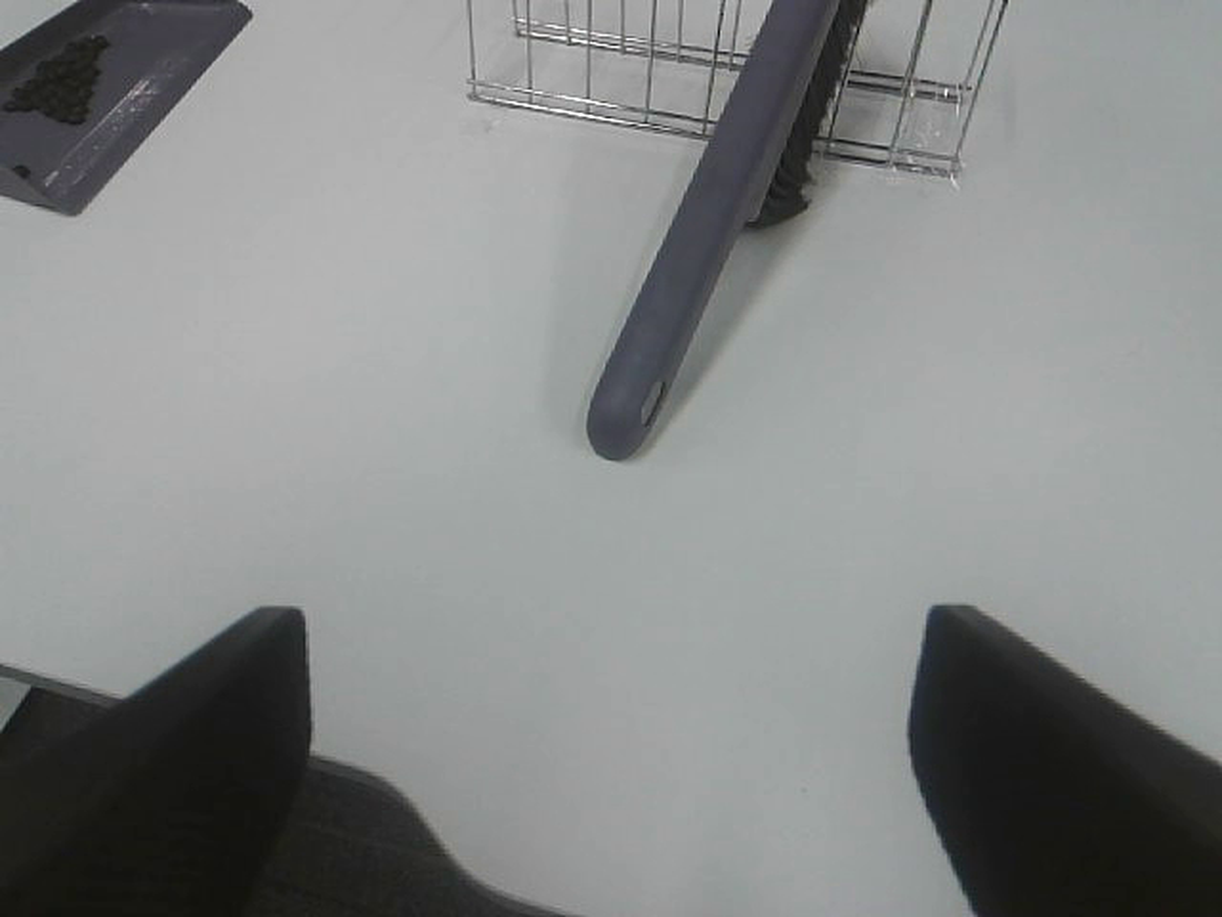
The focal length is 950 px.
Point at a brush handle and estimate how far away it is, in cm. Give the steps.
Position in the image: (695, 268)
Opposite edges: (678, 209), (738, 237)
Apparent size = √((738 − 678)² + (237 − 209)²) = 66 px
True size ≈ 3.0 cm
Distance from the camera = focal length × true size ÷ apparent size = 950 × 3.0 ÷ 66 = 43.2 cm
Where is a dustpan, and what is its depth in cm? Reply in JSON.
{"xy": [144, 85], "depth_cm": 58.7}
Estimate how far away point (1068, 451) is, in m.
0.432
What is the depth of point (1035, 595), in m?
0.387
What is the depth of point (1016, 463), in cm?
42.8
